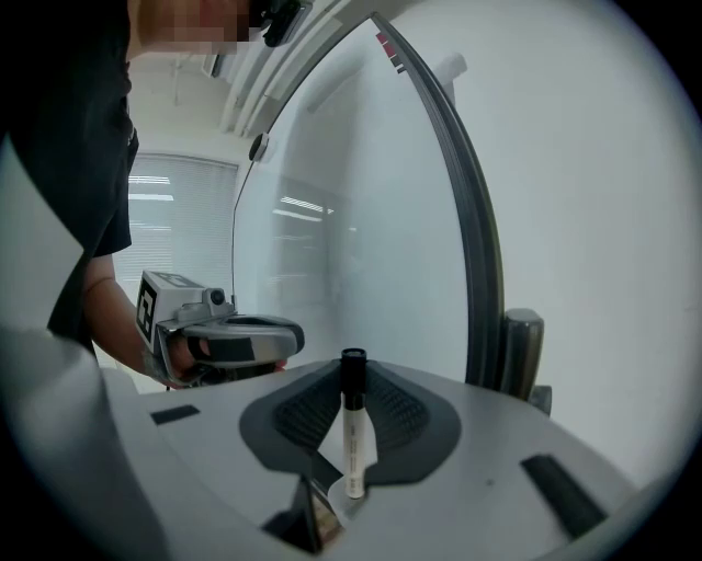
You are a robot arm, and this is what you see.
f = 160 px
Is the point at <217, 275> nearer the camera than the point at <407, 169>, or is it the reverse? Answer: the point at <407, 169>
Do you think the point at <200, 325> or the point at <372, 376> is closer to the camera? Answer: the point at <372, 376>
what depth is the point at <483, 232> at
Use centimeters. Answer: 7.7 cm
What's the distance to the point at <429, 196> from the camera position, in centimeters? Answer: 10.1 cm
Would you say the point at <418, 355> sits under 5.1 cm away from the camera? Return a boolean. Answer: false
